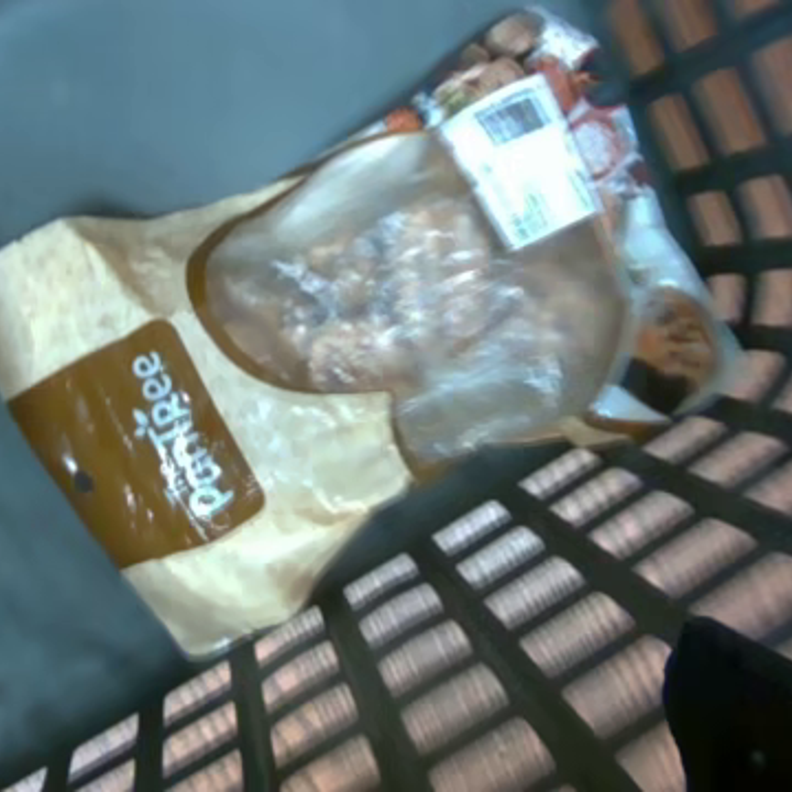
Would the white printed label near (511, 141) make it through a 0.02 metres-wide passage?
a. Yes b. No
b. No
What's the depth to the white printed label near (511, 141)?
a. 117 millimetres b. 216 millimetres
b. 216 millimetres
